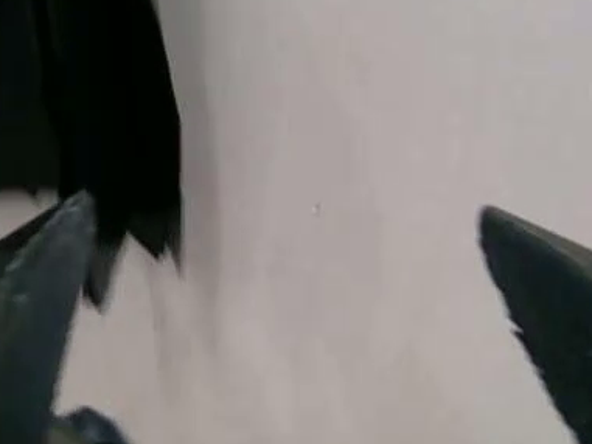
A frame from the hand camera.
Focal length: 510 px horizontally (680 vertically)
(1) Can you tell how far the spot at pixel (378, 201) is from the camera?
Solution: 401 millimetres
(2) Say the depth of the spot at pixel (176, 398).
Solution: 550 millimetres
(3) What is the distance between the camera and the spot at pixel (353, 65)?
Solution: 361 millimetres
(4) How much distance lies between the spot at pixel (440, 430) and the spot at pixel (305, 106), point to point?
Solution: 263 millimetres
